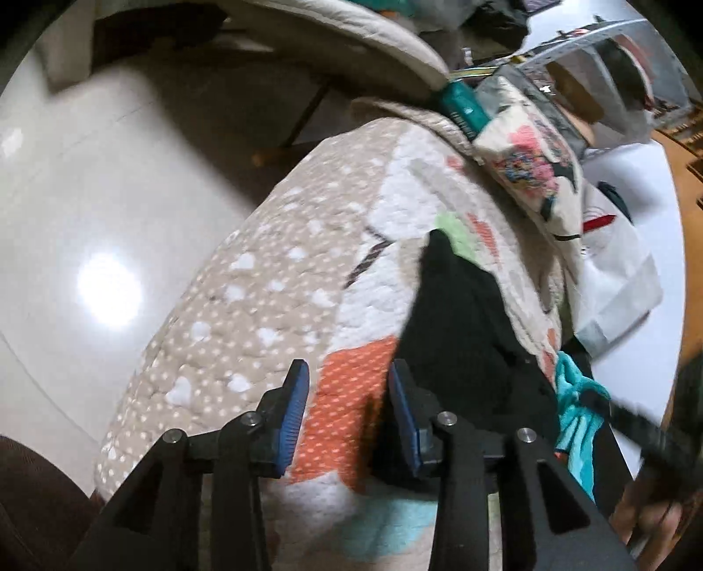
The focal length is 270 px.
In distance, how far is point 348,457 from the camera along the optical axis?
124mm

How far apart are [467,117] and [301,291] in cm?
47.5

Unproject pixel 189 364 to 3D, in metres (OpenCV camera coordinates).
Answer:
(-0.086, 0.037, 0.123)

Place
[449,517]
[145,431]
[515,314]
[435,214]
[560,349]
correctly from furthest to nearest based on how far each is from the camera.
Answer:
[560,349] > [515,314] > [435,214] > [145,431] > [449,517]

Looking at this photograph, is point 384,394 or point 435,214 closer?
point 384,394

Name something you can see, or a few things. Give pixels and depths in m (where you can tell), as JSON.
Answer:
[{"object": "black pants", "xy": [465, 333]}, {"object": "teal cloth", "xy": [576, 403]}, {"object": "quilted bedspread", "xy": [273, 286], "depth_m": 0.158}, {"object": "printed pillow", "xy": [527, 158], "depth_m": 0.346}]

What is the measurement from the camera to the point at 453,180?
0.351 metres

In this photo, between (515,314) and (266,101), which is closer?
(515,314)

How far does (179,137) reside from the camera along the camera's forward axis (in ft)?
1.516

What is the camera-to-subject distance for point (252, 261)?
167mm

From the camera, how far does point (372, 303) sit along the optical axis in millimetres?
176

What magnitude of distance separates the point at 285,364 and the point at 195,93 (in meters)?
0.837

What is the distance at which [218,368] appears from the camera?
12.5 centimetres

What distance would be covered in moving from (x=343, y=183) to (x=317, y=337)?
150mm

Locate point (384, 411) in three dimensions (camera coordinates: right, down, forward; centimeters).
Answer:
(2.0, 6.7, 14.6)

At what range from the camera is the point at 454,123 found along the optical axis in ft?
1.335

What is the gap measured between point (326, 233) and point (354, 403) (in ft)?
0.387

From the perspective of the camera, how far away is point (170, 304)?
37.8cm
